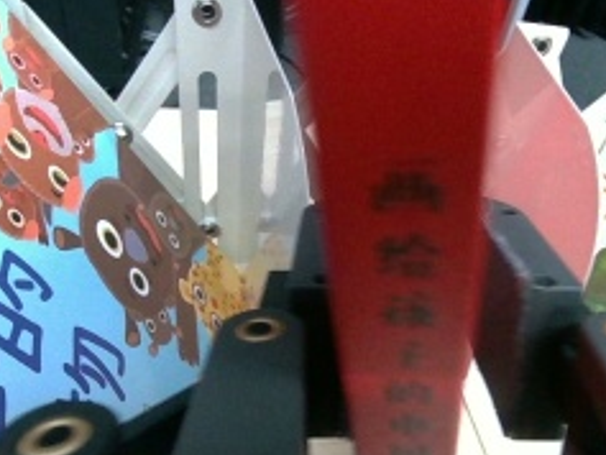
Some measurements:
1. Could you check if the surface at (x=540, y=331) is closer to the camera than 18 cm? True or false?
True
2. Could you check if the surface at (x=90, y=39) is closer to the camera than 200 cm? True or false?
True
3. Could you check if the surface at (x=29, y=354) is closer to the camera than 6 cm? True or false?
False
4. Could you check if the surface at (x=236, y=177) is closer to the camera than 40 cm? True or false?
True
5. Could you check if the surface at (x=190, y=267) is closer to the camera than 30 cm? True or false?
True
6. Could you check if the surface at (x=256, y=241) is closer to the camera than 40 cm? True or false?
True
